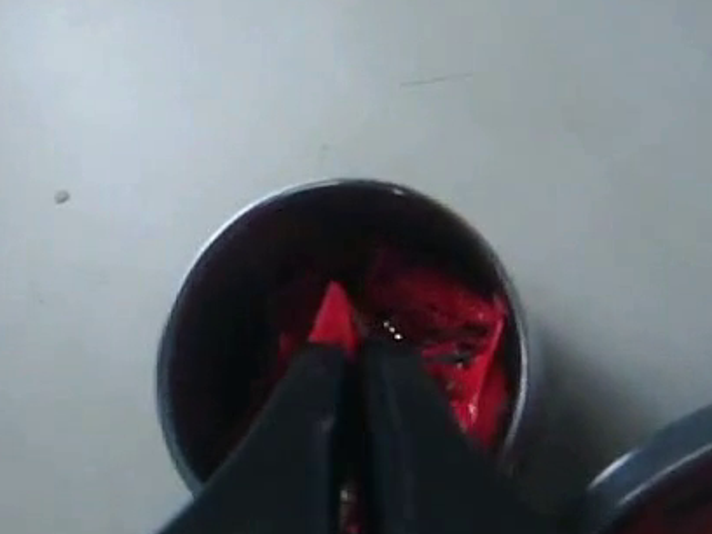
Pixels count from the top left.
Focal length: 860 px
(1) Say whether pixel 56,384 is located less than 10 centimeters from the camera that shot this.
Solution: No.
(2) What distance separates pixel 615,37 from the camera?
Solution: Depth: 23.4 centimeters.
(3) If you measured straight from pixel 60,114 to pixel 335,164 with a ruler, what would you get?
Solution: 8.9 centimeters
